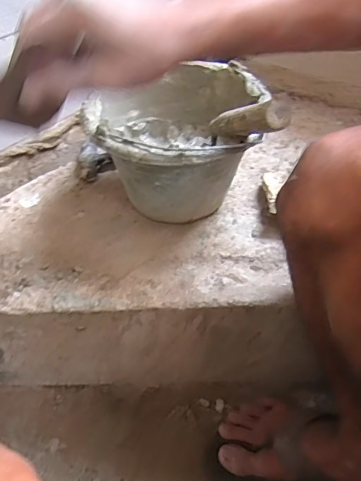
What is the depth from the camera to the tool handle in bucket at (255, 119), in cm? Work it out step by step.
Edge pixels: (209, 131), (290, 111)
Real span parallel to the image plane ≈ 9.3 cm
Apparent span = √((290 − 209)² + (131 − 111)²) = 83 px
Focal length ≈ 430 px
Depth = focal length × real span / apparent span = 430 × 9.3 / 83 = 48.2 cm
